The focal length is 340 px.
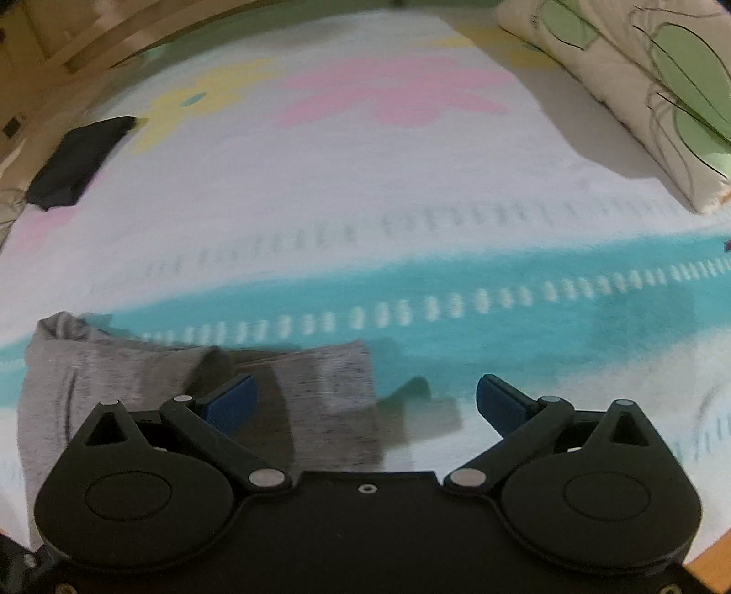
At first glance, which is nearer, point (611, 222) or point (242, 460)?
point (242, 460)

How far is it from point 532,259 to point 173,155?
1.546 ft

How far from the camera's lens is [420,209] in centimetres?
28.1

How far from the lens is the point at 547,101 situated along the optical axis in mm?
351

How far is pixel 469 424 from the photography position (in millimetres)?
194

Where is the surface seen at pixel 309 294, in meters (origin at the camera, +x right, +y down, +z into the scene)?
(-0.045, -0.005, 0.256)

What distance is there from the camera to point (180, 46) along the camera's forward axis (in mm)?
742

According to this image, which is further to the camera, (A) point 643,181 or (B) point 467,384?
(A) point 643,181

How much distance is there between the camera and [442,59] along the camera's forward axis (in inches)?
17.00

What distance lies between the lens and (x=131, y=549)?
32 millimetres

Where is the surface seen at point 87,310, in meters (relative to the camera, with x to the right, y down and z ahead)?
(-0.316, 0.011, 0.288)

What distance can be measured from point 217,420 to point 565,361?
0.210 meters

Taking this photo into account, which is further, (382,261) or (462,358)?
(382,261)

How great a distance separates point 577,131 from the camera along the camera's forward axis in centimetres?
31.5

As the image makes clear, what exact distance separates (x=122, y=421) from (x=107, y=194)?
513 millimetres

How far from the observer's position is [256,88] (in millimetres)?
459

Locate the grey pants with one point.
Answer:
(192, 389)

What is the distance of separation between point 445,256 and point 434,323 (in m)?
0.057
